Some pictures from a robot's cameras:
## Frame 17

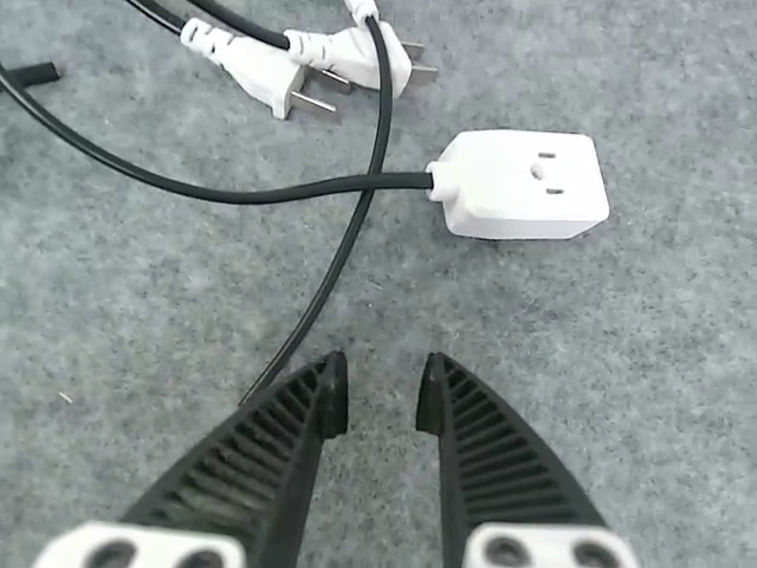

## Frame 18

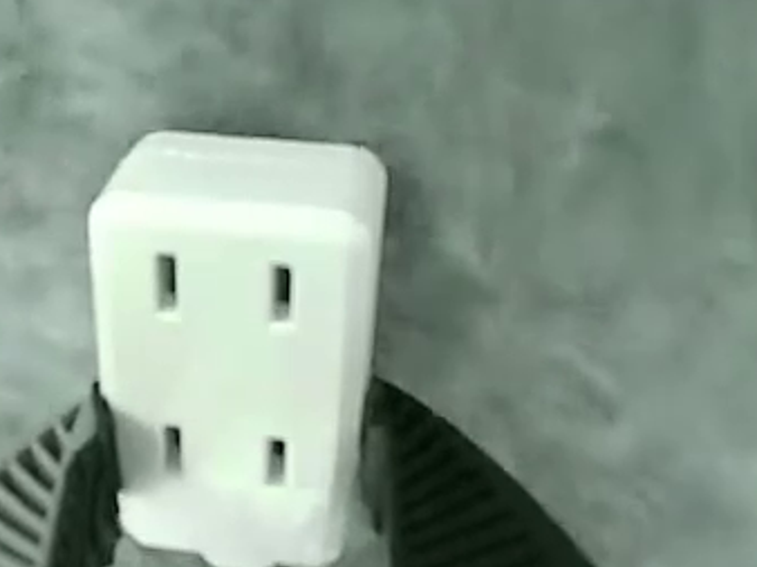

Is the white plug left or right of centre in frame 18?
left

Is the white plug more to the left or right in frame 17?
right

